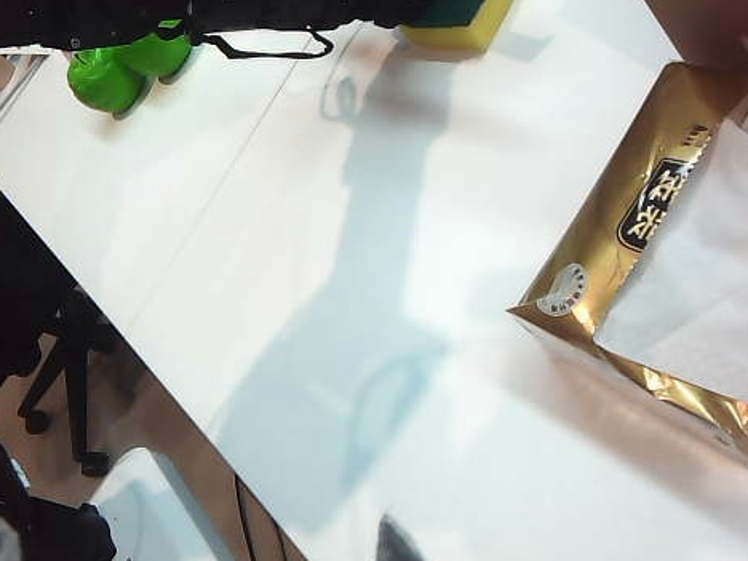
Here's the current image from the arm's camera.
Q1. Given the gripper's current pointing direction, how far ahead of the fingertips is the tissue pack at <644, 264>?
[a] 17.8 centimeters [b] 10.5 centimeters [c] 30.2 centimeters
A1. [a]

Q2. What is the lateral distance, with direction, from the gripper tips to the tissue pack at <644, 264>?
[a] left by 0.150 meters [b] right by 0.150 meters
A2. [b]

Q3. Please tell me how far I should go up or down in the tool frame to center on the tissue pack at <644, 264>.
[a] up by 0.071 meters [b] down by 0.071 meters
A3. [b]

